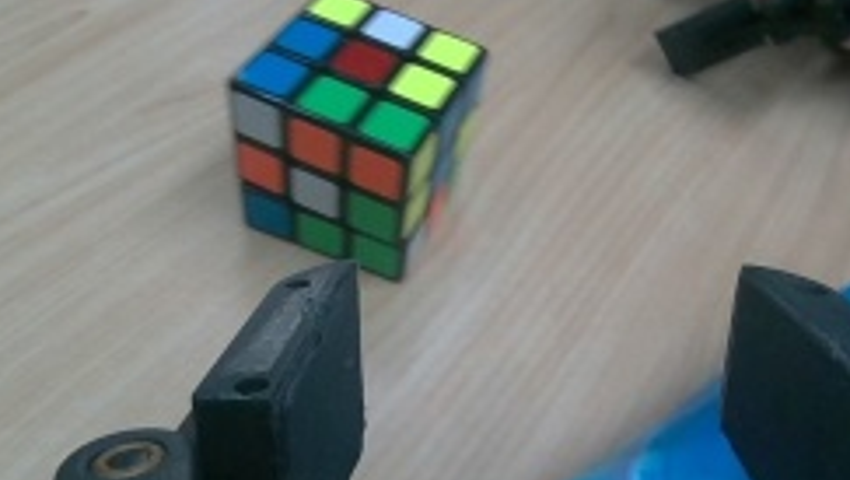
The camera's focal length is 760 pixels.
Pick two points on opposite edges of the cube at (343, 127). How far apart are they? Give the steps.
Actual size ≈ 7.7 cm
Edges: (299, 242), (391, 7)
Apparent size = √((391 − 299)² + (242 − 7)²) = 252 px
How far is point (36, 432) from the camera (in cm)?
19.8
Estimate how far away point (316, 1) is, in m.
0.23
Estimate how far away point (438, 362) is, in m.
0.23
